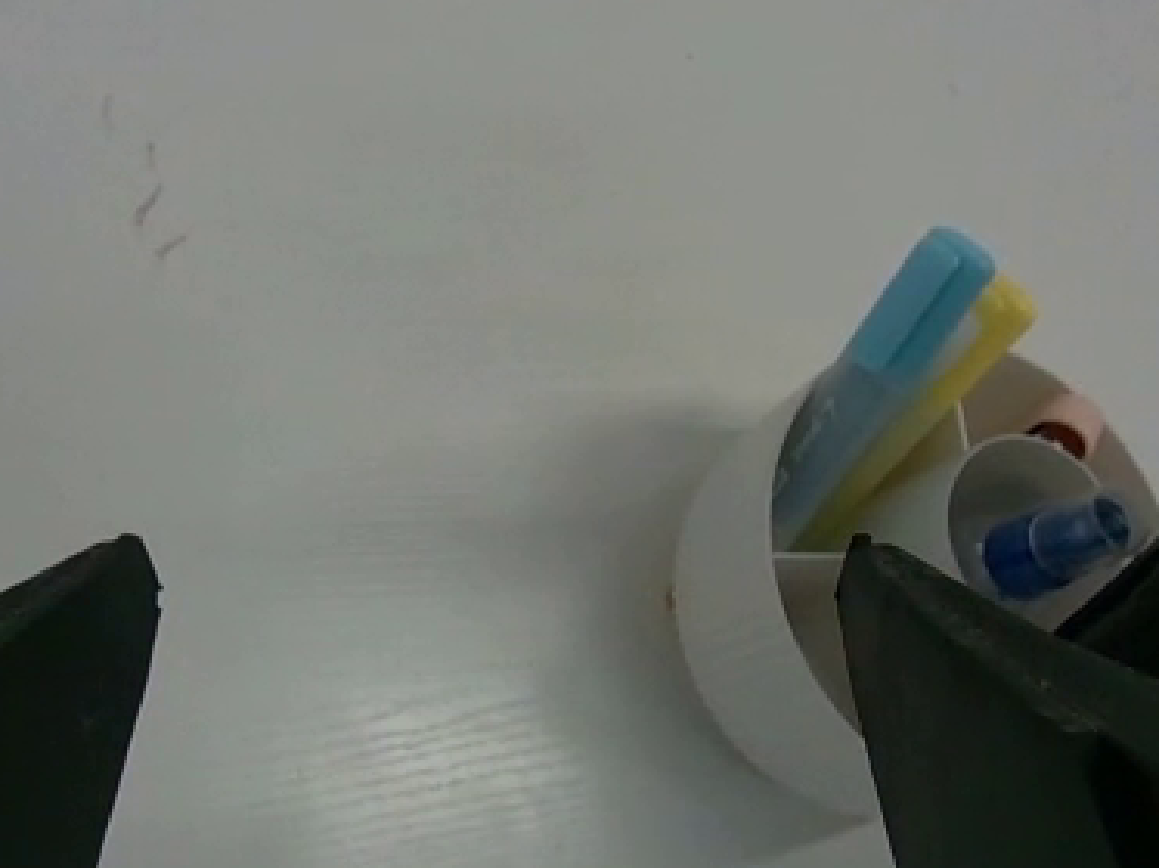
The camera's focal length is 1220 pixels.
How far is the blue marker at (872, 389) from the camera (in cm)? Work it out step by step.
Actual span ≈ 2.4 cm
Edge pixels: (837, 363), (902, 411)
Span in pixels = √((902 - 837)² + (411 - 363)²) = 81 px
Distance = focal length · actual span / span in pixels = 1220 · 2.4 / 81 = 36.1 cm
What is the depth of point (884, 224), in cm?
52.1
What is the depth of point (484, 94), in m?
0.480
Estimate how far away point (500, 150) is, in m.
0.473
